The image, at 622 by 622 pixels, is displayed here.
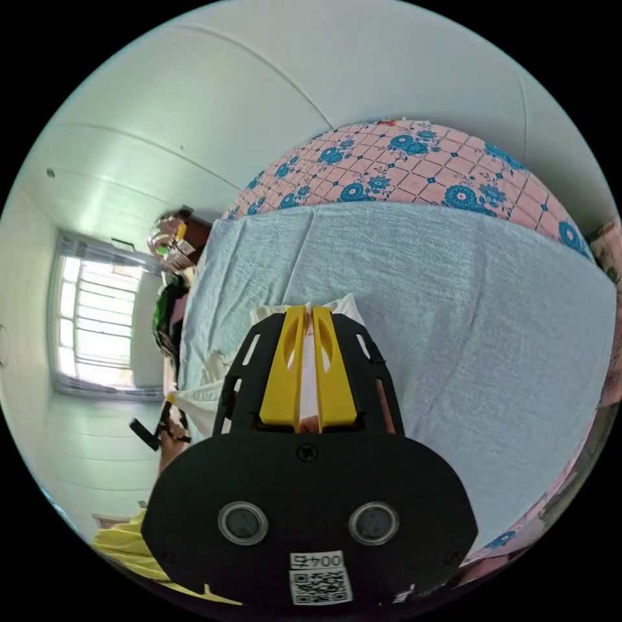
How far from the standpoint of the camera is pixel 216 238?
0.657m

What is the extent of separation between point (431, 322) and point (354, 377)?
0.190 metres

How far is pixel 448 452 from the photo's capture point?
157 millimetres

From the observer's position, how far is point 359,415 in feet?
0.201

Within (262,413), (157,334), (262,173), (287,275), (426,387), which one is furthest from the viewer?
(157,334)

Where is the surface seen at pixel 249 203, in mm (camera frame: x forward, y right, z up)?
(581, -237, 423)

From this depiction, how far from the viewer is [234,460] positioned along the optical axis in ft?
0.134

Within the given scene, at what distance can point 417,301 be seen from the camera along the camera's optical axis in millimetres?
221

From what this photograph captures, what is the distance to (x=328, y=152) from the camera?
37.8cm

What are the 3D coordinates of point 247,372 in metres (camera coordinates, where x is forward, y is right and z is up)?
(0.074, -0.029, -0.025)

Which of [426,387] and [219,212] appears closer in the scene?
[426,387]

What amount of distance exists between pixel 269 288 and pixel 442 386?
1.248ft

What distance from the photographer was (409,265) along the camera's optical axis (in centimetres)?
23.3

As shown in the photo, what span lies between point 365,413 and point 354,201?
0.351m

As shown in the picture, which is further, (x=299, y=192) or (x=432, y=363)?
(x=299, y=192)

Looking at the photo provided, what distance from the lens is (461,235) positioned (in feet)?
0.615

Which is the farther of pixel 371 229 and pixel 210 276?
pixel 210 276

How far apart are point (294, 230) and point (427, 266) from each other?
293mm

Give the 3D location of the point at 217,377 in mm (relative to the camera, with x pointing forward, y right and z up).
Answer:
(507, -301, -191)

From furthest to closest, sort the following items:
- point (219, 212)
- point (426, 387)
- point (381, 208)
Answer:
point (219, 212)
point (381, 208)
point (426, 387)

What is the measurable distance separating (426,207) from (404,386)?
0.879 ft

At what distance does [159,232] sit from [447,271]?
212.6 cm

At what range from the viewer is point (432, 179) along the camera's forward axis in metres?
0.218
